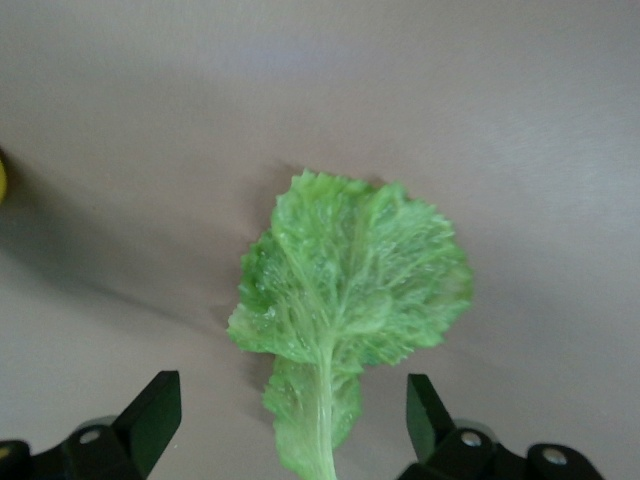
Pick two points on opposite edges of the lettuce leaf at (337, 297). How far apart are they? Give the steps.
Physical size ≈ 12.8 cm
Edges: (266, 390), (413, 200)
Size in pixels = √((413 - 266)² + (390 - 200)²) = 240 px
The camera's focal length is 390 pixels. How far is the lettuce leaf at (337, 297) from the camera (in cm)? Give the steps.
Distance from the camera = focal length · physical size / size in pixels = 390 · 12.8 / 240 = 20.8 cm
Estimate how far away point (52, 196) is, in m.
0.20
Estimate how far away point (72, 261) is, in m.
0.21
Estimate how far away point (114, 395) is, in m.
0.23
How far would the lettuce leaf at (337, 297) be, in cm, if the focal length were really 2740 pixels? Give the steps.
Distance from the camera = focal length · physical size / size in pixels = 2740 · 12.8 / 240 = 146.1 cm
